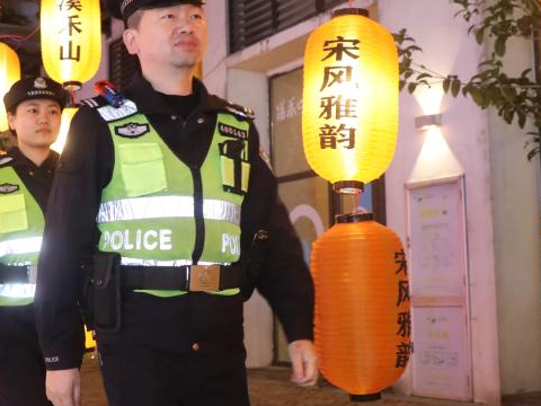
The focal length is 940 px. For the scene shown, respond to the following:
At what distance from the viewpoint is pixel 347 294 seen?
4.69 metres

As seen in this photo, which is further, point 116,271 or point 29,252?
point 29,252

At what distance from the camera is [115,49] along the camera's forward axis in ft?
59.9

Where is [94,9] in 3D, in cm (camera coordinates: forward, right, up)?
(889, -169, 186)

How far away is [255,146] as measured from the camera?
3.35 m

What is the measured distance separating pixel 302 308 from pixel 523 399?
8.01 m

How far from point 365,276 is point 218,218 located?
1.79 metres

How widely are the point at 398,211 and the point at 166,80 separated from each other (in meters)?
8.92

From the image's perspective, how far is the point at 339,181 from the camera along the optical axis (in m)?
5.56

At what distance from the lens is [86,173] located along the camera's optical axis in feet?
9.74

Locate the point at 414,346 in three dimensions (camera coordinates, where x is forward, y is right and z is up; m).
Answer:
(11.74, 1.67, -1.72)

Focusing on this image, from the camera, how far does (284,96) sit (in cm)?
1453

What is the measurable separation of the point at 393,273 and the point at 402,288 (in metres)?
0.10

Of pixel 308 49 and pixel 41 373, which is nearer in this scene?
pixel 41 373

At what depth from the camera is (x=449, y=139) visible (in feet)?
36.5

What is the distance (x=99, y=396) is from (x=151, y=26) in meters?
9.47

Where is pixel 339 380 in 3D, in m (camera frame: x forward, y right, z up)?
(4.73, 0.33, -0.87)

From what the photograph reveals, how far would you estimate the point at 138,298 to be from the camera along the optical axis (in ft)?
9.51

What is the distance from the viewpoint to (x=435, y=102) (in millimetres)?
11275

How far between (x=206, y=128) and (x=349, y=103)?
2572 mm

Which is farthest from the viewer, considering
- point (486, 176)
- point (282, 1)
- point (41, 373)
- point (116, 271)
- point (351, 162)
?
point (282, 1)

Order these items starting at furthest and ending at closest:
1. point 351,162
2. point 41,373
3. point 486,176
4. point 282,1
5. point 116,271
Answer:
point 282,1
point 486,176
point 351,162
point 41,373
point 116,271
